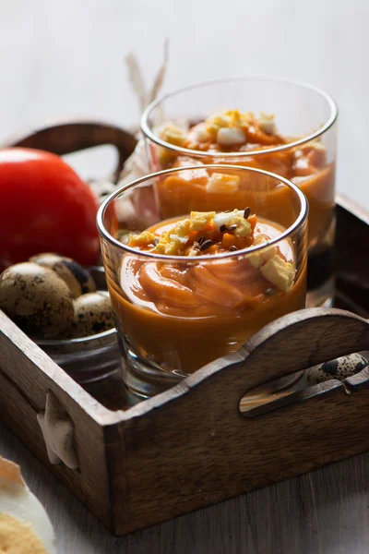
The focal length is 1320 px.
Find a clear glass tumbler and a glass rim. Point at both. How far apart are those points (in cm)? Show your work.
Clear glass tumbler: pixel (199, 270), depth ≈ 47.1 cm
Glass rim: pixel (212, 256), depth ≈ 46.4 cm
Offset across the image ≈ 0.7 cm
Depth offset = 47.1 - 46.4 = 0.7 cm
Distance = √(offset across the image² + depth offset²) = √(0.7² + 0.7²) = 1.0 cm
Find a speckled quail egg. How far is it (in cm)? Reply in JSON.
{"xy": [67, 272], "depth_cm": 56.9}
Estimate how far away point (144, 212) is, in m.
0.555
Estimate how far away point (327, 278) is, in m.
0.599
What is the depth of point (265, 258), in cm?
47.3
